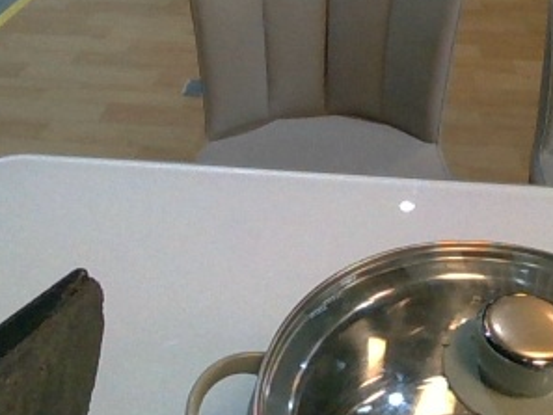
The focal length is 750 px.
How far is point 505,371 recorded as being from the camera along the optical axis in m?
0.316

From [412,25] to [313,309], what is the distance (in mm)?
1013

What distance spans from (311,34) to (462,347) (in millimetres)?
1166

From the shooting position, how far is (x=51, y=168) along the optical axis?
819mm

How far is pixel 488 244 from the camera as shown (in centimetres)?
45.3

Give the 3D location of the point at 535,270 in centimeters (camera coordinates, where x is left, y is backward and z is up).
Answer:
(-15.8, -44.7, -3.9)

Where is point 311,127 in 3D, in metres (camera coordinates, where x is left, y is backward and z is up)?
(-0.072, -1.471, 0.159)

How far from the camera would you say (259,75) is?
1450mm

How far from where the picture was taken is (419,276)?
0.443 metres

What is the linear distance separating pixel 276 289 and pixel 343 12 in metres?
0.879

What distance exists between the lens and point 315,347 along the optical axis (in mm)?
412

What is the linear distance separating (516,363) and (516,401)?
0.066 feet

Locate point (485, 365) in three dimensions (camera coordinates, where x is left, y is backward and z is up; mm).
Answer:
(-91, -324, -69)

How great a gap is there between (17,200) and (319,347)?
0.467 meters

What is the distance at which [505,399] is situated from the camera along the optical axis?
0.322m

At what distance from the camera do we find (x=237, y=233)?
0.724 meters

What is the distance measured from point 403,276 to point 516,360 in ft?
0.442

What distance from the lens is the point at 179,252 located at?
2.312ft
